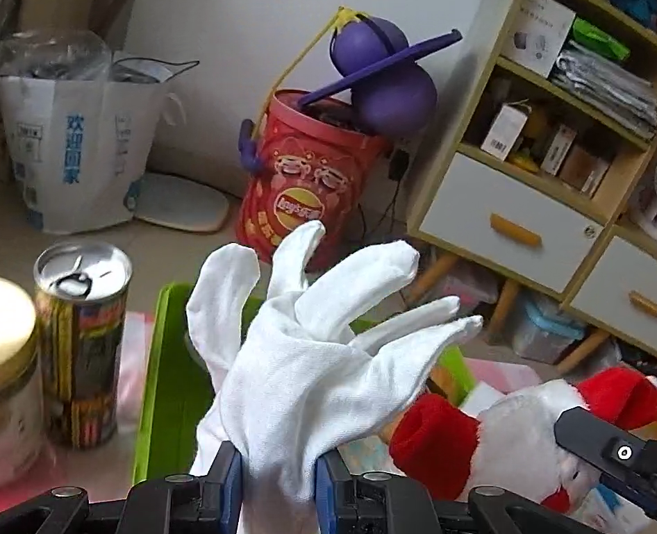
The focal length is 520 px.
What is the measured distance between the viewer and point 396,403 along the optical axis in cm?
13.3

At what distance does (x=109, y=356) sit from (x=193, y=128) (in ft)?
3.59

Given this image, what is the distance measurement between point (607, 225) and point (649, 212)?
0.912ft

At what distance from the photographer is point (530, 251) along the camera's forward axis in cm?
103.1

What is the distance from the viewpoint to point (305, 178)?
103.9cm

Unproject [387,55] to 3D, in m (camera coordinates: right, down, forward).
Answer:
(0.115, -0.401, 0.920)

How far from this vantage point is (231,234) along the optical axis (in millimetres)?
1198

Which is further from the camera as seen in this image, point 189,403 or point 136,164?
point 136,164

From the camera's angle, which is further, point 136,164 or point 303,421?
point 136,164

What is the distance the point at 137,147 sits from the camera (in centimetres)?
100.7

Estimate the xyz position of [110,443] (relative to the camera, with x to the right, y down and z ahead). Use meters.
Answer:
(-0.144, 0.114, 0.306)

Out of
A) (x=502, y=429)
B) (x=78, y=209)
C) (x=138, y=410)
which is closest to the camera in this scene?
(x=502, y=429)

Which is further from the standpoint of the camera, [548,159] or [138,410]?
[548,159]

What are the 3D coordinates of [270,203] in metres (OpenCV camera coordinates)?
(-0.120, -0.134, 1.087)

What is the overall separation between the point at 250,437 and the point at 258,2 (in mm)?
1187

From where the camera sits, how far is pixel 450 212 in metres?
1.01

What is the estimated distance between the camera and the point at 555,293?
107.3 cm

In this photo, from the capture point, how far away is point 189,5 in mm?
1115

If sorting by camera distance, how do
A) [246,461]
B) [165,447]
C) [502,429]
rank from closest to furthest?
[246,461], [502,429], [165,447]

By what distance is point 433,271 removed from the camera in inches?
43.97

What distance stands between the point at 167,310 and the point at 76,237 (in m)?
0.78

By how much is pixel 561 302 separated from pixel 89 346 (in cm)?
105.5

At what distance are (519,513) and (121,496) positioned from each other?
0.27 meters
